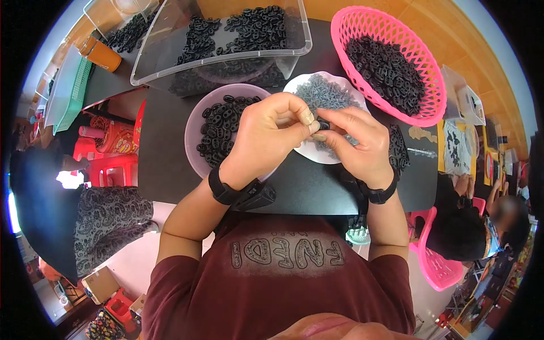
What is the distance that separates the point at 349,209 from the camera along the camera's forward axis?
1.071 ft

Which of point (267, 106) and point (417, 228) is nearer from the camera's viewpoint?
point (267, 106)

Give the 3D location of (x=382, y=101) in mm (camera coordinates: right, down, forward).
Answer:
(169, -116, 221)

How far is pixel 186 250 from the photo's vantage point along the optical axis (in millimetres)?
255

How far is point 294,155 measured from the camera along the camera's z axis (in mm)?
320

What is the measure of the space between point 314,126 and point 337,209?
0.625 feet

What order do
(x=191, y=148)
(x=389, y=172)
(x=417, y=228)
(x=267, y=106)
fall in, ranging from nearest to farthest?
(x=267, y=106)
(x=389, y=172)
(x=191, y=148)
(x=417, y=228)

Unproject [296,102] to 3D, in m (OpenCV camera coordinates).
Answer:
(0.023, -0.080, 0.180)

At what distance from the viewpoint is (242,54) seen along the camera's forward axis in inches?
7.07

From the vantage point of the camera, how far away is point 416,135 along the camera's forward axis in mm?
314

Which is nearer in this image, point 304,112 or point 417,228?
point 304,112

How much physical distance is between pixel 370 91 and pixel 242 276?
1.058ft

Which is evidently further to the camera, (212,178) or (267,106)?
(212,178)

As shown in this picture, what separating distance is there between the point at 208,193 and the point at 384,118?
37.4cm

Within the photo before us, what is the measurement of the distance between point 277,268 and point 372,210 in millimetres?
202

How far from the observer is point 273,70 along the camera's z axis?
280 millimetres

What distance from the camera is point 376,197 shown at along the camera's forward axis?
0.235 m

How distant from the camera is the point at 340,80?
29.6cm

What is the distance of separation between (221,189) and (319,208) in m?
0.198

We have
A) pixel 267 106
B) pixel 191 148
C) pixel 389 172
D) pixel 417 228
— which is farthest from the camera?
pixel 417 228

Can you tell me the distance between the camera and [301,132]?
7.79 inches

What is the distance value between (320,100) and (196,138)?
0.805 ft

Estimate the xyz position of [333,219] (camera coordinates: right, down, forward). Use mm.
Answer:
(160, 123, 451)
